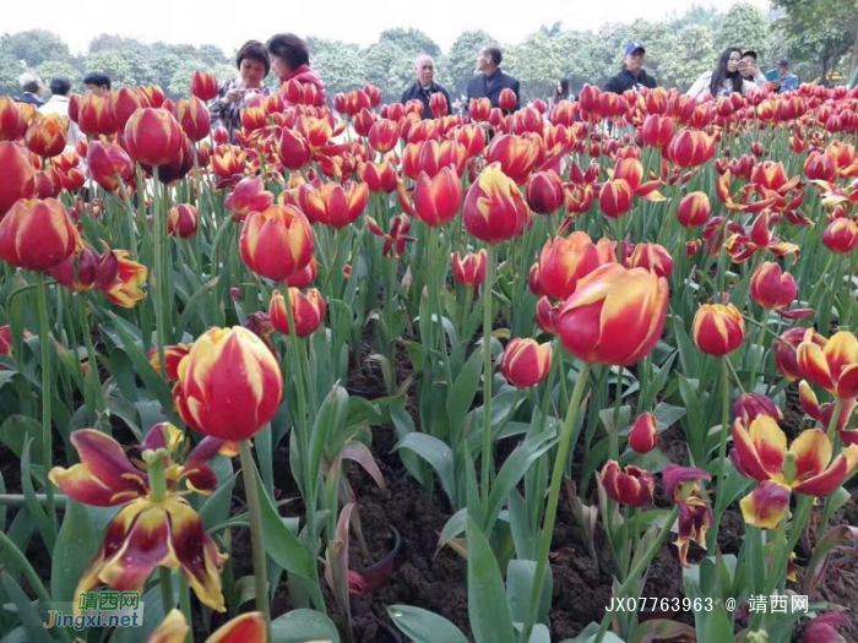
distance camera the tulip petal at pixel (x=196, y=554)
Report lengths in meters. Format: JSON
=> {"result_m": 0.563}
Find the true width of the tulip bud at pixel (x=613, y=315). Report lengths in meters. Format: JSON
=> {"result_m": 0.057}
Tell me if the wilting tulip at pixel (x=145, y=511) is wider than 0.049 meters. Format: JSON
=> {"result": true}
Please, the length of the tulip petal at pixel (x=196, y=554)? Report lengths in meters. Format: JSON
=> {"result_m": 0.062}
